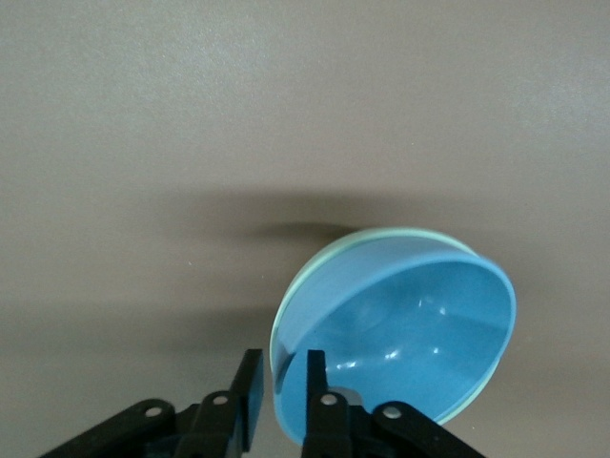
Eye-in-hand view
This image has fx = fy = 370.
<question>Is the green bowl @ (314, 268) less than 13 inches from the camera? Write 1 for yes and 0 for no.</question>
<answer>1</answer>
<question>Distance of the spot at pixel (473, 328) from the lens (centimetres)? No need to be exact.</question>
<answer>21 centimetres</answer>
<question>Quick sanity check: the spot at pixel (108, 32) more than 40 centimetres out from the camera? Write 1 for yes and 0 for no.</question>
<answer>0</answer>
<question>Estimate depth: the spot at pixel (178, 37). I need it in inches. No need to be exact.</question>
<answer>8 inches</answer>
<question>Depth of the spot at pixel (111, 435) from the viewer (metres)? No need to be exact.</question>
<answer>0.10 metres</answer>
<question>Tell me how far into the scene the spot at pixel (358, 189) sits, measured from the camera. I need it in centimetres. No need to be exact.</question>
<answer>23 centimetres</answer>
